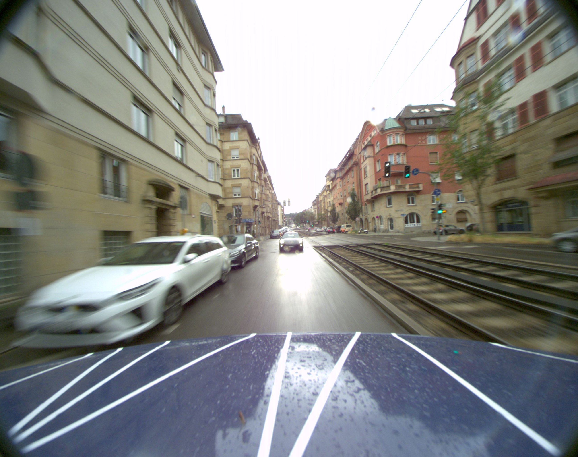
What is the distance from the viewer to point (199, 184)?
49.2 feet

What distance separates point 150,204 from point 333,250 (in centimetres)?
1224

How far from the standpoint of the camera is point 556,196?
12455 millimetres

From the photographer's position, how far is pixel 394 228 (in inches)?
1344

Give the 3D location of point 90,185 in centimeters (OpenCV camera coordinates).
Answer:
(-666, -152, 679)

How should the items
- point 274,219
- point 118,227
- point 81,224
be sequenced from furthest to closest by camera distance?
point 274,219, point 118,227, point 81,224

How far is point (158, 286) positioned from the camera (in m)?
3.28

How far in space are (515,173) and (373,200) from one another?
25.6 m

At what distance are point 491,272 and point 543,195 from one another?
37.1ft

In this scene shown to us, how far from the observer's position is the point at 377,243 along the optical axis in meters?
18.2

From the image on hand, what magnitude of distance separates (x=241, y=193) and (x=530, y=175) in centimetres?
3221

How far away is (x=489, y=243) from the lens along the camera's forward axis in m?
12.2

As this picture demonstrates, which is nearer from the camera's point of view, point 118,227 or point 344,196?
point 118,227

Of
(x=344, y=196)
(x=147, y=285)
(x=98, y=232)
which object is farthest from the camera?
(x=344, y=196)

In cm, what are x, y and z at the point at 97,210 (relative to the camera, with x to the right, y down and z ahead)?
(-663, -70, 698)

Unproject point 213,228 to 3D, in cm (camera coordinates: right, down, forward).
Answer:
(-640, -16, 1697)

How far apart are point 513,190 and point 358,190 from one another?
115ft

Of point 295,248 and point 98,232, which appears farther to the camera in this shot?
point 295,248

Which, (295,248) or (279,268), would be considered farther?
(295,248)

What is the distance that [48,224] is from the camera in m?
5.44

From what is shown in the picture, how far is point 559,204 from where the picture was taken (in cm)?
1237

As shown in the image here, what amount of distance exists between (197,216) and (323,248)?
9.75 meters

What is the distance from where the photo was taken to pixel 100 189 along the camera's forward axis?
729 cm
